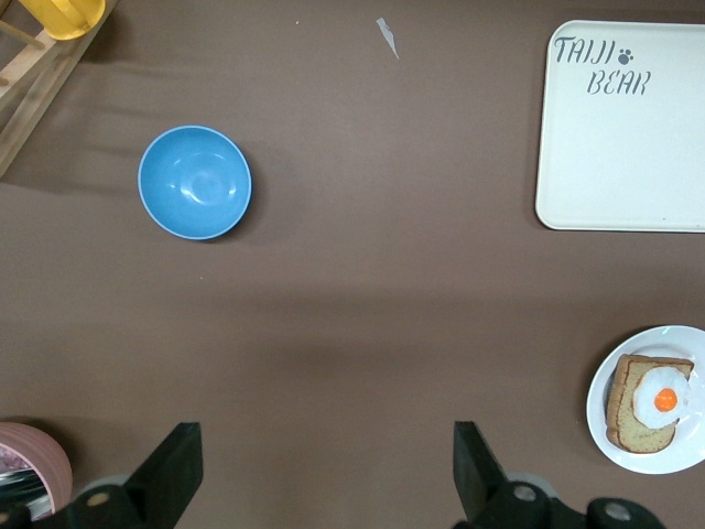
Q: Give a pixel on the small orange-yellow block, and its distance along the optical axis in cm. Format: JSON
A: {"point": null, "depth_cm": null}
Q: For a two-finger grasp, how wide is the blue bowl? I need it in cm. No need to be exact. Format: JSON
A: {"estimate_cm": 13}
